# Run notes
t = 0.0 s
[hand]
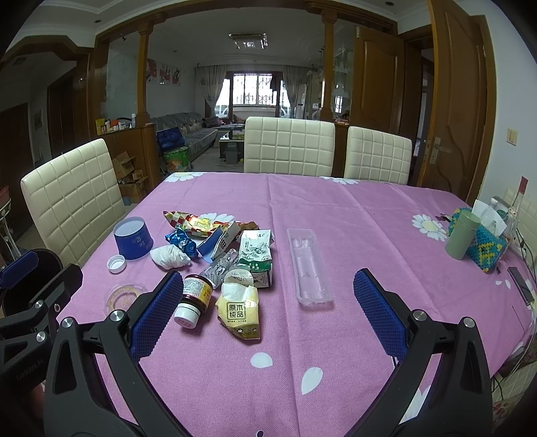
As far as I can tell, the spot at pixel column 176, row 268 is 0.32 metres from the camera.
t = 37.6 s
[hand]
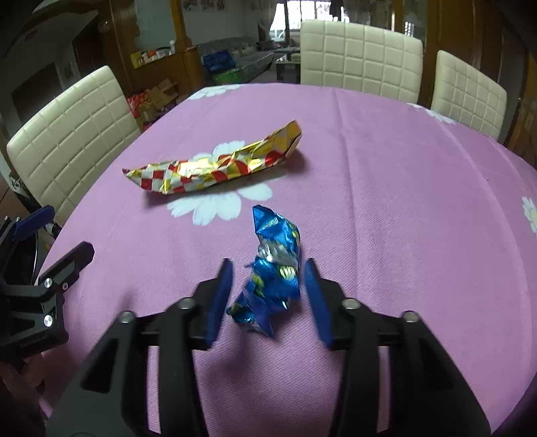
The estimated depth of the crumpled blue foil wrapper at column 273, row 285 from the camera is 0.11 metres.
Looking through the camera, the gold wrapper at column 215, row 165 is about 0.21 metres away.
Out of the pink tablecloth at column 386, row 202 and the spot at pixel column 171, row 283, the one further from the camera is the pink tablecloth at column 386, row 202.
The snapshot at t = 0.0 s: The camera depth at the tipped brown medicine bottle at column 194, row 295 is 0.23 metres.
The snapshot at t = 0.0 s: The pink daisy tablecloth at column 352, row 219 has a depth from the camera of 0.49 metres.
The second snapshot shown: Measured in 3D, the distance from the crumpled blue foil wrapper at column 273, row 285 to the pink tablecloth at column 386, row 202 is 0.14 metres.
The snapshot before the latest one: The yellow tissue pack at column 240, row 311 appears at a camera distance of 0.23 metres.
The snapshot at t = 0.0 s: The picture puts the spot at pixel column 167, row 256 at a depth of 0.31 metres.
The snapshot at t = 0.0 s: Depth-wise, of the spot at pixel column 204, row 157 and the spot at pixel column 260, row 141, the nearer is the spot at pixel column 260, row 141.
